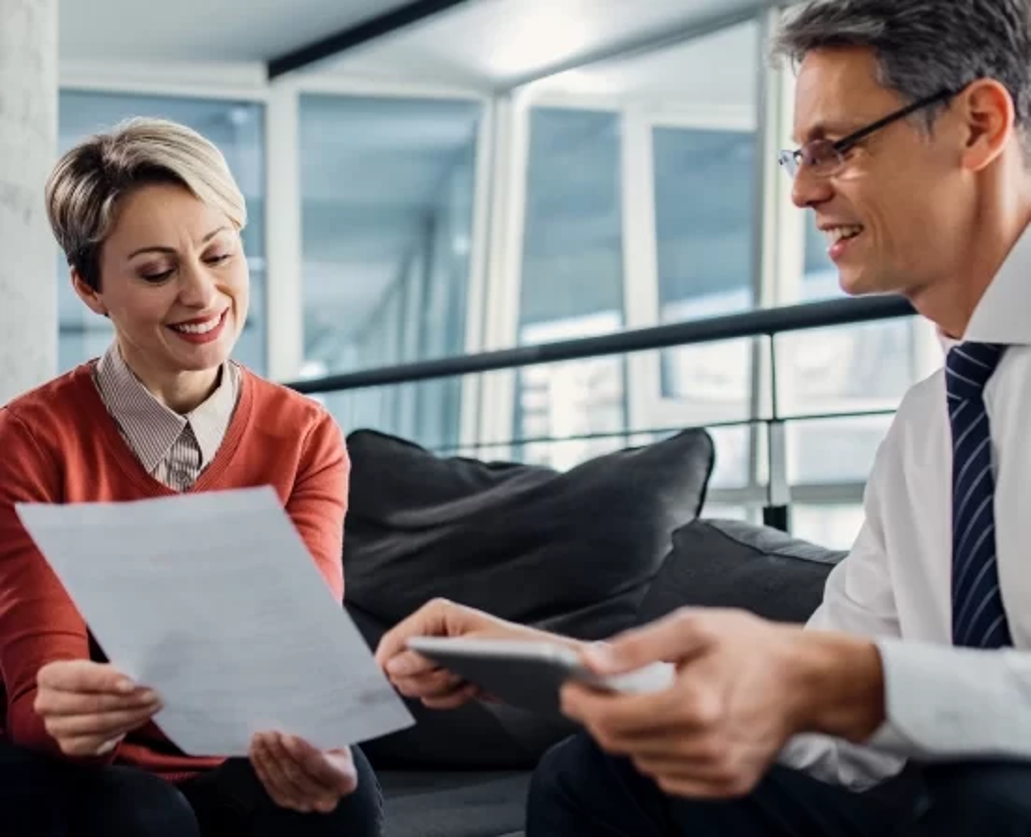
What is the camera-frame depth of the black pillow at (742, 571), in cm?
199.8
